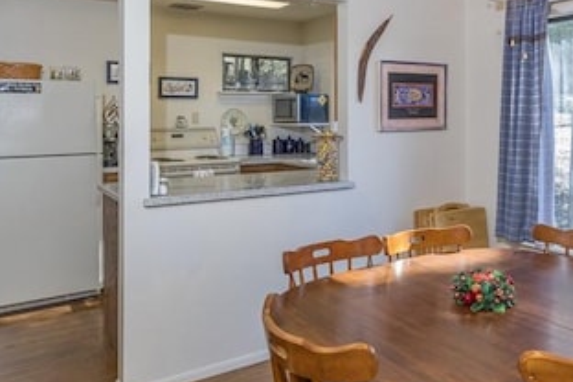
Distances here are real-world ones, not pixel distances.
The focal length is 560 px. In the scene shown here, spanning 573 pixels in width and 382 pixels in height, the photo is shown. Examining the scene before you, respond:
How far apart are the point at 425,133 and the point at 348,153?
2.24 ft

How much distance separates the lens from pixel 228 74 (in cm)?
556

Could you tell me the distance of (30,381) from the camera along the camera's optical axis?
3.29 meters

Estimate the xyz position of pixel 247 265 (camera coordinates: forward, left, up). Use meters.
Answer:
(3.34, 0.22, -0.41)

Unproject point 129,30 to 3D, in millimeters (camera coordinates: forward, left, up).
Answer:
(2792, 782, 816)

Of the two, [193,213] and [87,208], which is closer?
[193,213]

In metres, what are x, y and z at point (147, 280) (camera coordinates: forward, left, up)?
(3.06, 0.71, -0.44)

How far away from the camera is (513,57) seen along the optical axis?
3495 millimetres

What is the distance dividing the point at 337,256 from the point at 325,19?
3681mm

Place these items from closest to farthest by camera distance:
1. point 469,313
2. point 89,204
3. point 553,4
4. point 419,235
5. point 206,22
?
point 469,313
point 419,235
point 553,4
point 89,204
point 206,22

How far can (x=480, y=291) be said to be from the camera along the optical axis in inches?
75.4

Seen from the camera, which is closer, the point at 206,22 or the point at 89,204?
the point at 89,204

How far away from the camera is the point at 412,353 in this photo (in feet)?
5.33

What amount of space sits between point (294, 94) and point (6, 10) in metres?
2.65

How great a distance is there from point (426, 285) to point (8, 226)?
3.35m

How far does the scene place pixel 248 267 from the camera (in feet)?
11.0

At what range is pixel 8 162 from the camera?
14.1 feet

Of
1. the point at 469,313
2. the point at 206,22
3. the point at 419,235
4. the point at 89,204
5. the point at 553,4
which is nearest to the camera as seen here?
the point at 469,313

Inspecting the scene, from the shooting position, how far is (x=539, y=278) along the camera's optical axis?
2.27 m

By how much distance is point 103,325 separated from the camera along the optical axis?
403cm

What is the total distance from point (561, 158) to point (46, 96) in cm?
372

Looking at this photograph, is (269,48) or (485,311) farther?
(269,48)

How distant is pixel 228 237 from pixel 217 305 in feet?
1.26
